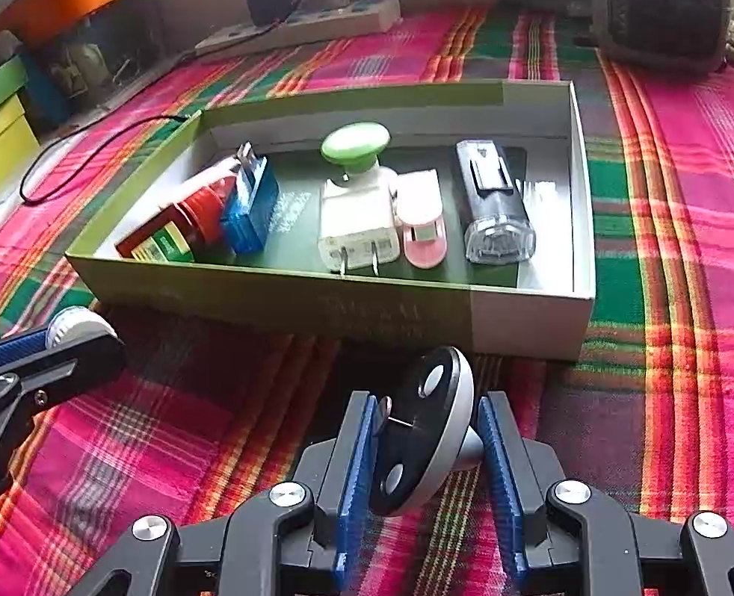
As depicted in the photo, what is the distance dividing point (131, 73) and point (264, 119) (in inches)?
19.03

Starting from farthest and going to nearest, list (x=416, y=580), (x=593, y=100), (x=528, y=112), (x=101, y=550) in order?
(x=593, y=100) → (x=528, y=112) → (x=101, y=550) → (x=416, y=580)

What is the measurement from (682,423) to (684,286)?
63mm

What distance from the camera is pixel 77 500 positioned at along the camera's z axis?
0.501 feet

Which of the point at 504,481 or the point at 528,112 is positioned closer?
the point at 504,481

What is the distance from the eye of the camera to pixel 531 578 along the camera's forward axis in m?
0.06

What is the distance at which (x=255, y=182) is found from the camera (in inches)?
8.95

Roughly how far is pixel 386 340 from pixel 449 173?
4.16 inches

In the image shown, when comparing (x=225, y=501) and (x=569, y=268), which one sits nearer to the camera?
(x=225, y=501)

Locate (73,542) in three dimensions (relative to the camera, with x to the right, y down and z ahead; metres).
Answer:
(-0.124, 0.098, 0.140)

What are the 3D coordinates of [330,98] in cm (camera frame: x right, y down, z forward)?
(-2.4, -11.9, 25.9)

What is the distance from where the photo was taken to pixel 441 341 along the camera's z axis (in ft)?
0.52

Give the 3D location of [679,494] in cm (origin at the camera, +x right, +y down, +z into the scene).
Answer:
(9.4, 6.2, 10.8)

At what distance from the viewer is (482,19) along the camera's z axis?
42.4cm

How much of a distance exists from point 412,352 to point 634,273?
0.318ft

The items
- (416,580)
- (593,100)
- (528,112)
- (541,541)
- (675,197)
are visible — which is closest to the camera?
(541,541)

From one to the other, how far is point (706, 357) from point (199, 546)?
0.549 feet

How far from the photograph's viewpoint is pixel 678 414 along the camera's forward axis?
0.12 m

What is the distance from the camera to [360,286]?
0.487 feet

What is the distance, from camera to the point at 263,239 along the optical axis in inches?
8.77

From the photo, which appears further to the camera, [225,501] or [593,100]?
[593,100]

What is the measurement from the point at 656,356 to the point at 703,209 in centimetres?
9.9

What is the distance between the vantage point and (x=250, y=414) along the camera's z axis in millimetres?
165
